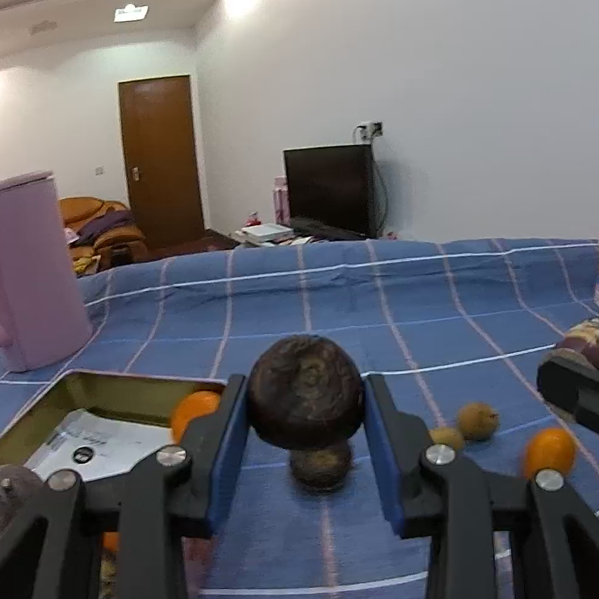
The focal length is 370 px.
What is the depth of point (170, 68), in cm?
365.2
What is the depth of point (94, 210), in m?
3.357
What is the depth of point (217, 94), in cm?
335.4
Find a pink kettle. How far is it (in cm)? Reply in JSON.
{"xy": [33, 317], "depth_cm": 33.4}
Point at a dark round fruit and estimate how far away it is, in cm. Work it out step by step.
Position in the image: (304, 384)
Edge pixels: (248, 392), (362, 392)
Apparent span = 362 - 248 = 114 px
True span: about 3.5 cm
Distance = focal length * true span / apparent span = 370 * 3.5 / 114 = 11.4 cm
